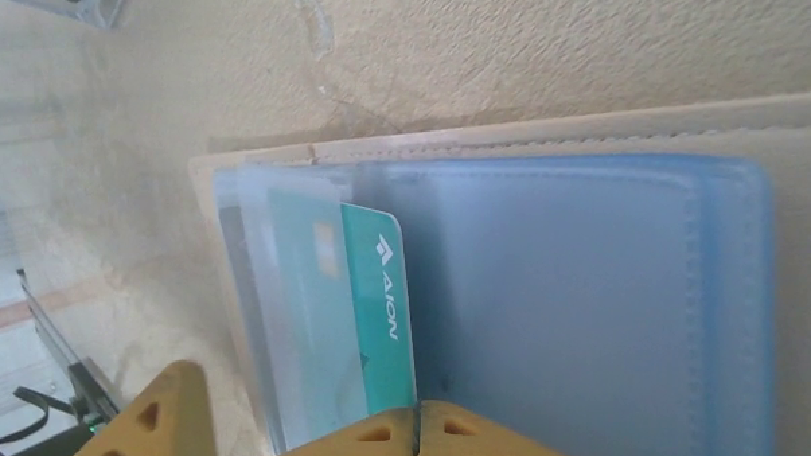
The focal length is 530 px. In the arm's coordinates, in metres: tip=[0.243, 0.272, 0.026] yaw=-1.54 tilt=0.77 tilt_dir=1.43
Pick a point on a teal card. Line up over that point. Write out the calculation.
Teal card: at (373, 324)
Spot straight below the gripper: (469, 395)
Offset right in the image ≈ -0.019 m
Offset up in the image ≈ 0.012 m
Image right, in the arm's axes = (cos(yaw), sin(yaw)) = (cos(-1.54), sin(-1.54)) = (0.031, -1.000)
Image up, in the arm's axes = (-sin(yaw), cos(yaw)) = (1.000, 0.031)
Move = offset right × image right + offset up × image up = -0.019 × (0.031, -1.000) + 0.012 × (1.000, 0.031) = (0.011, 0.019) m
New position = tip + move = (0.243, 0.272) + (0.011, 0.019) = (0.254, 0.291) m
Length of the move = √(0.011² + 0.019²) = 0.022 m
Already lined up (within 0.02 m)? 0.022 ≥ 0.02, so no
